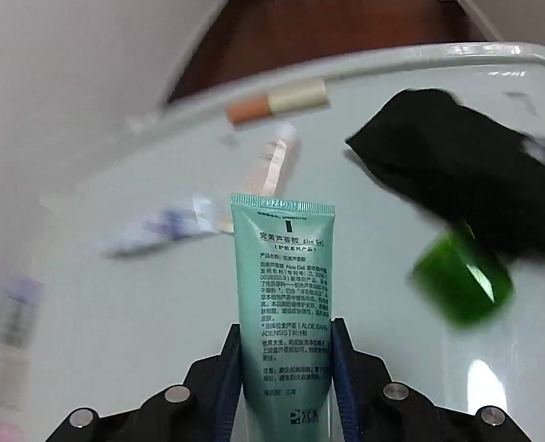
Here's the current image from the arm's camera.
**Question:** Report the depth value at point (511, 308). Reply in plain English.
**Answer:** Its depth is about 11.9 cm.

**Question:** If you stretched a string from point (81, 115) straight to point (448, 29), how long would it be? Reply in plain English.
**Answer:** Approximately 110.4 cm.

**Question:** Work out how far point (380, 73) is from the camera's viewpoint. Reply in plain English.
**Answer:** That's 22.9 cm.

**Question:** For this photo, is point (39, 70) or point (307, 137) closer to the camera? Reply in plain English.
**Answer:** The closer one is point (307, 137).

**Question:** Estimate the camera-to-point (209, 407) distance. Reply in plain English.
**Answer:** 7.0 cm or so.

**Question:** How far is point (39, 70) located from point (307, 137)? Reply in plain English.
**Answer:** Estimated: 76.1 cm.

